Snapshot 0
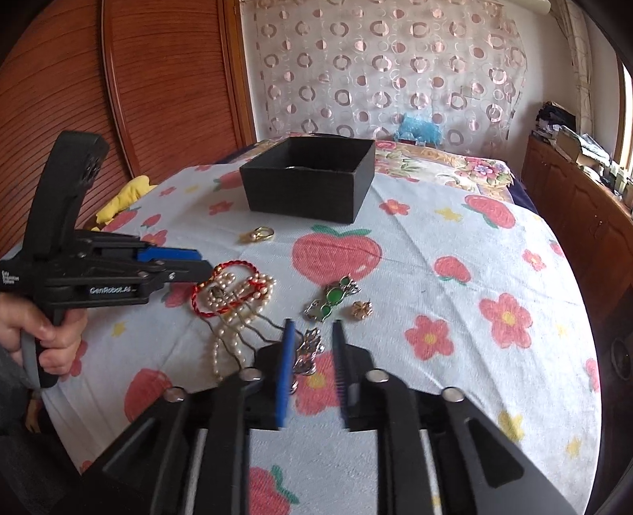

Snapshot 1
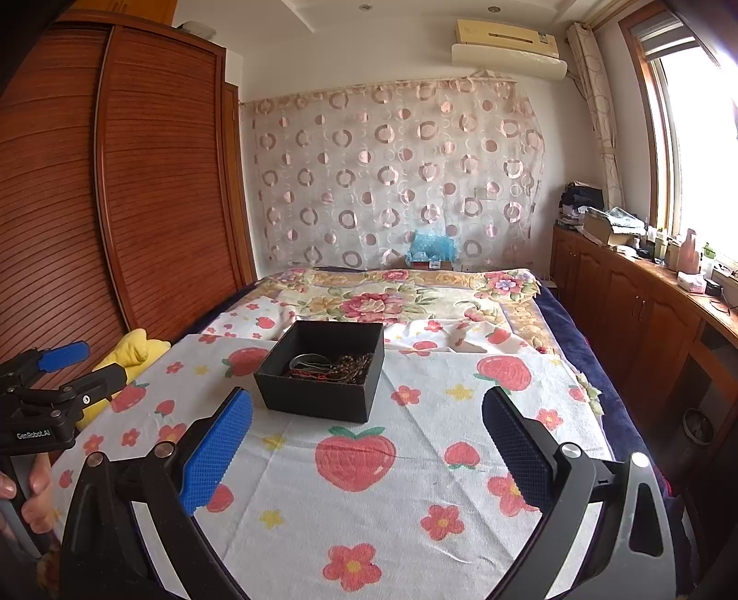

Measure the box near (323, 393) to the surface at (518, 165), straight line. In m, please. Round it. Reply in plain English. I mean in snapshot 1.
They're about 2.10 m apart.
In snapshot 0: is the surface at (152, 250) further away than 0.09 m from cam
Yes.
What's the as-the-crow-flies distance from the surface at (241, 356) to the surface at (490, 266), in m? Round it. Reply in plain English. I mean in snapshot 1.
About 2.01 m, straight-line.
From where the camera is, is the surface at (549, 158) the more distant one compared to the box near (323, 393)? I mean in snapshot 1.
Yes.
